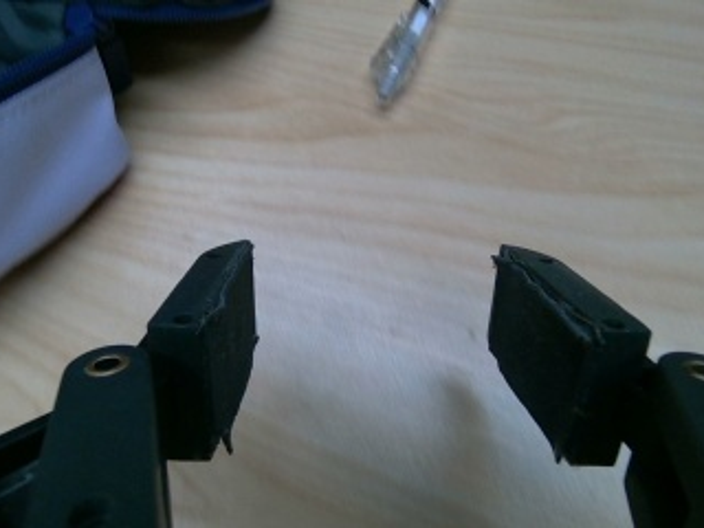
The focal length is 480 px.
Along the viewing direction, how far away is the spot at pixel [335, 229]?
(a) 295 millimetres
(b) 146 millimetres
(b)
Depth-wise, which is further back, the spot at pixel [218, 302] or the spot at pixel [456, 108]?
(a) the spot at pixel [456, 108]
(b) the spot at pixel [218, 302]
(a)
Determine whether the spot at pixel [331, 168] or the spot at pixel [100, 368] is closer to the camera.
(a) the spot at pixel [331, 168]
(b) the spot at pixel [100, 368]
(b)
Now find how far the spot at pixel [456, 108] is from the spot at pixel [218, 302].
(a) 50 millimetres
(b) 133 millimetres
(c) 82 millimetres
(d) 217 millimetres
(b)
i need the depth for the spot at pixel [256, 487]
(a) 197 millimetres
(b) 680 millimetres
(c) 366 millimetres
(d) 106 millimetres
(d)
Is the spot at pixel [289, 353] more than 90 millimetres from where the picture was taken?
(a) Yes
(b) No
(a)
